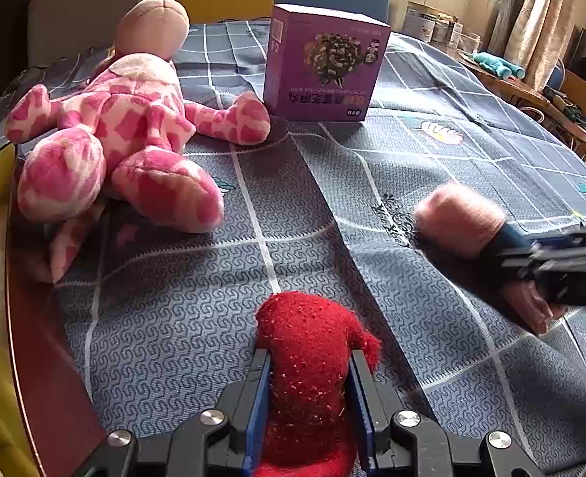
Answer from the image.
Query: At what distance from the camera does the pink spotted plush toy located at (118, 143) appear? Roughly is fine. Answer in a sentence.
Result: The depth is 6 inches.
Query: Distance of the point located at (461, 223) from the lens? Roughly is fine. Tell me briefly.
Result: Approximately 7 inches.
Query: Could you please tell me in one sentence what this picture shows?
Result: A gripper's two dark jaws are around a soft red fabric item above a blue-grey patterned cover, with a pink plush toy and a purple box nearby.
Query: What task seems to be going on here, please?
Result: The gripper seems to be picking up or moving a soft red item.
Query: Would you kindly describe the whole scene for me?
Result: A blue-grey cover with pale lines is spread over a broad surface, and a pink spotted plush toy and a purple box with a flower picture rest on it. In the foreground, a gripper has a soft red item between its jaws, while a blurry pinkish object and a dark device appear at the right. Behind them are a cluttered wooden table and a curtain.
